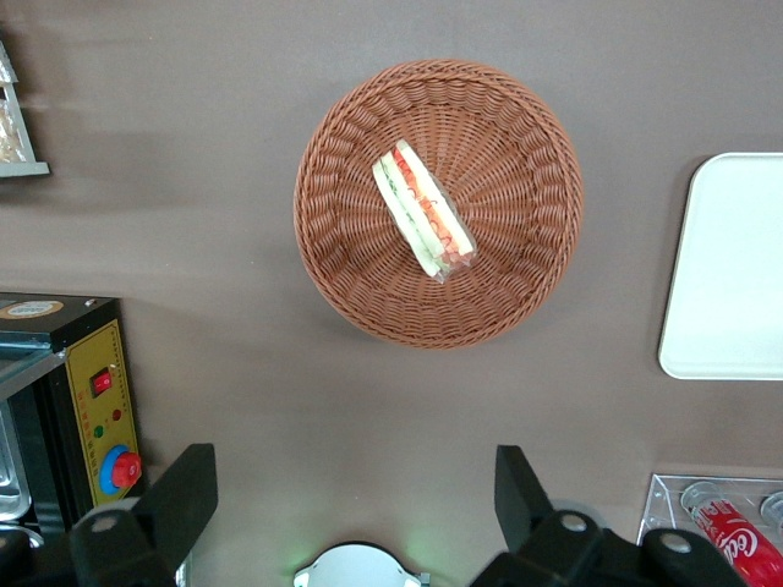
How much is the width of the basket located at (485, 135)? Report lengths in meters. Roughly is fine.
About 0.29 m
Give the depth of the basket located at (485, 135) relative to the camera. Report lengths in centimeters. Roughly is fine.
About 50 cm
